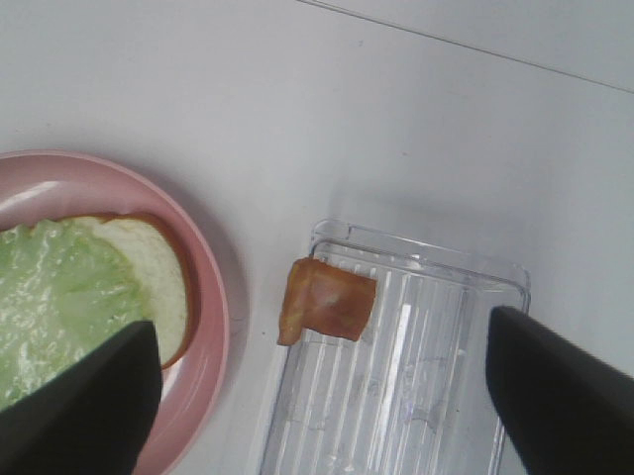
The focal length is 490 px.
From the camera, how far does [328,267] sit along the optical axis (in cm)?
32.3

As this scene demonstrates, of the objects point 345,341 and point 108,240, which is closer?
point 108,240

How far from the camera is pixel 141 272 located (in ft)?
0.943

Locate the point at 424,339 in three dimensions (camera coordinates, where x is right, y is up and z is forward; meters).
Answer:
(0.072, -0.081, 0.335)

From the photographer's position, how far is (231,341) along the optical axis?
318 mm

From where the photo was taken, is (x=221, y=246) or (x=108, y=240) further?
(x=221, y=246)

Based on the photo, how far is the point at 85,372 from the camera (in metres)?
0.091

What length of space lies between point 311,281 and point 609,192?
0.798 ft

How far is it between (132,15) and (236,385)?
247mm

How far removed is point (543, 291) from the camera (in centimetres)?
34.6

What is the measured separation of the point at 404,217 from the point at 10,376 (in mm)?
252

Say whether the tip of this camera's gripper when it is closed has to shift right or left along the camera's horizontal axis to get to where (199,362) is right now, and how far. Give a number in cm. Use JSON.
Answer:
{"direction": "left", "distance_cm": 7.2}

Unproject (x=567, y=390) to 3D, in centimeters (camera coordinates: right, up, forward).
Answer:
(4.4, -3.0, 8.8)

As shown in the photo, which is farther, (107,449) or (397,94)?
(397,94)

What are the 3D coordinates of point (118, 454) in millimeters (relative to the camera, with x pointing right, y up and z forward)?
(-38, -45, 97)

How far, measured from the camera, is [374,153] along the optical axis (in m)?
0.337

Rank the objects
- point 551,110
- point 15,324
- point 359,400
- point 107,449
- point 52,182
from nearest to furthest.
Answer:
point 107,449 < point 15,324 < point 52,182 < point 359,400 < point 551,110

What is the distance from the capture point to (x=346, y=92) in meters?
0.338

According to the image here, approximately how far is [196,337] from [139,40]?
0.636ft

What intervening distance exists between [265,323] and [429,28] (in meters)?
0.231

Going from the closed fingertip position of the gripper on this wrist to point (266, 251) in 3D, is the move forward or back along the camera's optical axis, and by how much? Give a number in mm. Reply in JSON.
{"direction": "forward", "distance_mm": 203}

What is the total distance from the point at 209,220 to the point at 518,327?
0.243 meters

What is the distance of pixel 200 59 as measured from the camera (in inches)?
12.85

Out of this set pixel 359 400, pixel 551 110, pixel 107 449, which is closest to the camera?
pixel 107 449

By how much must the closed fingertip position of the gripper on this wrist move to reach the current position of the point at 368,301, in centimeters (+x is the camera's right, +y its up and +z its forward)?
(3.3, -2.2, 20.2)

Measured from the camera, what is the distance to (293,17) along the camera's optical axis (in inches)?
13.24

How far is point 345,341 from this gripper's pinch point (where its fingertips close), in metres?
0.214
